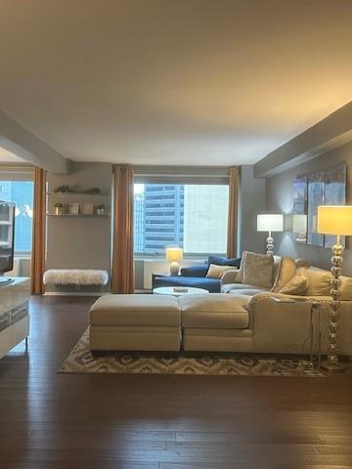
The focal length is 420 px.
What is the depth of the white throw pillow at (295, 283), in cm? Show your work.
Endpoints: (279, 290), (306, 290)
True size ≈ 28.3 cm
Size in pixels = 306 − 279 = 27 px
Distance = focal length × true size ÷ size in pixels = 420 × 28.3 ÷ 27 = 440.2 cm
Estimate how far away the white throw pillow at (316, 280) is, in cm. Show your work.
Endpoints: (318, 268), (318, 296)
True size ≈ 29.8 cm
Size in pixels = 296 − 268 = 28 px
Distance = focal length × true size ÷ size in pixels = 420 × 29.8 ÷ 28 = 447.0 cm
